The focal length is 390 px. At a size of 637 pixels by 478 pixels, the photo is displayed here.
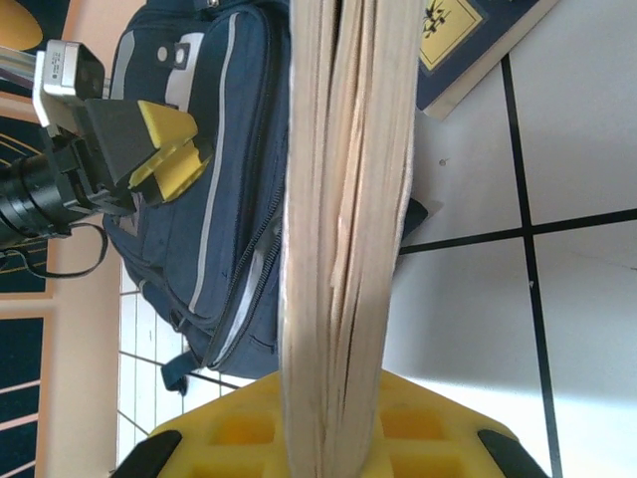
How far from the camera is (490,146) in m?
0.180

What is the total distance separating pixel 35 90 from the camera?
0.286m

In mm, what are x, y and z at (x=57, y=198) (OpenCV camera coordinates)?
(-188, -32, 280)

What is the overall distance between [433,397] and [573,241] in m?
0.116

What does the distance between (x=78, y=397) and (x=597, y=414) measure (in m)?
0.772

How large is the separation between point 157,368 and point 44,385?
0.282 metres

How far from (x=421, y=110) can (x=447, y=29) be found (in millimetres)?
39

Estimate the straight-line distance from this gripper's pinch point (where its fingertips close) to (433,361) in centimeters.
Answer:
12.2

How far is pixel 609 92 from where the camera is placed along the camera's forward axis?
0.476 ft

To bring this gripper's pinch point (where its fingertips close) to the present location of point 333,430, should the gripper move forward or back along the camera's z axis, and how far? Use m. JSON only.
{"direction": "back", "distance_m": 0.040}

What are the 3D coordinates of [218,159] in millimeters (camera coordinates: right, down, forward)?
(-73, -61, 289)

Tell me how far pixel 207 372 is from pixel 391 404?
1.220 feet

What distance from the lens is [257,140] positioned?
0.851 feet

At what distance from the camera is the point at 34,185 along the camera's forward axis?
281 millimetres

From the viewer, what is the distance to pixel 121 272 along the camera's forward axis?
71.7cm

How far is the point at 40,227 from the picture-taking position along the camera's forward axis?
292mm

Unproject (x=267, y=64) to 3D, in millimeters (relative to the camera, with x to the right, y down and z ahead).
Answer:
(-33, -115, 252)

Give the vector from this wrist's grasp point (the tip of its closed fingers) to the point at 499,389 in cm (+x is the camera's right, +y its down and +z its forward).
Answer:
(7.7, 3.0, 7.8)

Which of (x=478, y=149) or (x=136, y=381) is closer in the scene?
(x=478, y=149)

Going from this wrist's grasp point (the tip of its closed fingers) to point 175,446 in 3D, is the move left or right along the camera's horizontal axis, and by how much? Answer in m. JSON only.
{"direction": "left", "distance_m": 0.023}

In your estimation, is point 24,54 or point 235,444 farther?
point 24,54

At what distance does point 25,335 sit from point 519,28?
31.08 inches

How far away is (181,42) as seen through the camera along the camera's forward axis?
15.63 inches

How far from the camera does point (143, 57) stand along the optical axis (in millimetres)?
445

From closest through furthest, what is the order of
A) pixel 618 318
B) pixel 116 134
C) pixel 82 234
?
pixel 618 318
pixel 116 134
pixel 82 234

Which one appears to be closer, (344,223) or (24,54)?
(344,223)

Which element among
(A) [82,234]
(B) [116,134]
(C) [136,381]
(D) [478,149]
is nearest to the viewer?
(D) [478,149]
